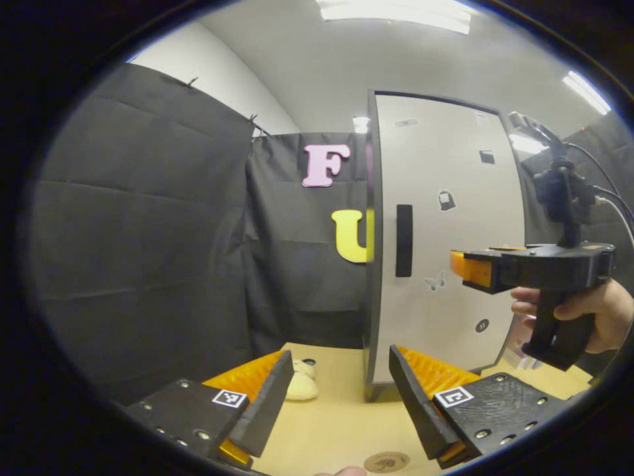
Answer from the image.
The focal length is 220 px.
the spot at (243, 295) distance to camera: 107.6 cm
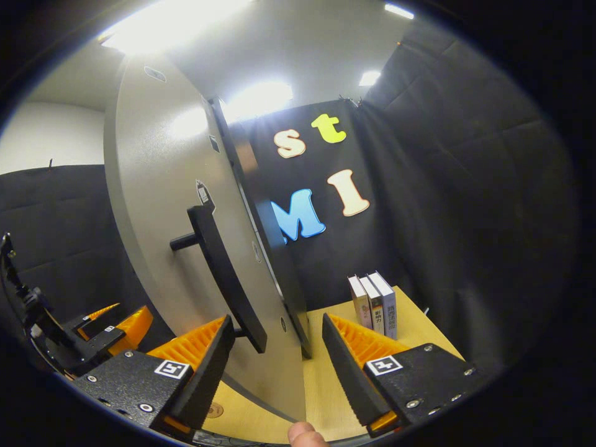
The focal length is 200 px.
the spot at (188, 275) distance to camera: 13.5 cm
